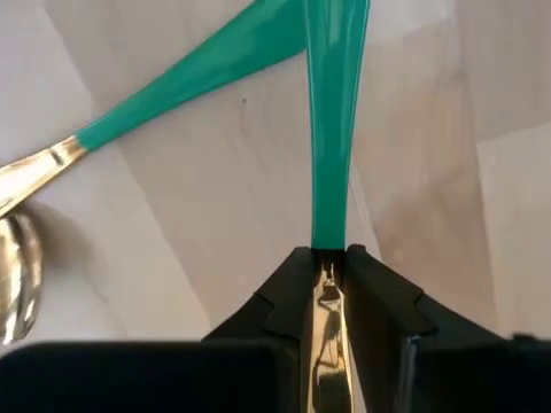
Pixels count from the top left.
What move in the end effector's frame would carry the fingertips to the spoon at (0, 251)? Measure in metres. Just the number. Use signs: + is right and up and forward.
[-0.139, -0.020, 0.049]
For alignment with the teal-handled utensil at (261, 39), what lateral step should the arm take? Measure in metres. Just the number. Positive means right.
-0.022
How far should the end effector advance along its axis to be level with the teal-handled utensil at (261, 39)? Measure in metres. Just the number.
0.053
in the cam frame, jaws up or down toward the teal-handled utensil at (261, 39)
up
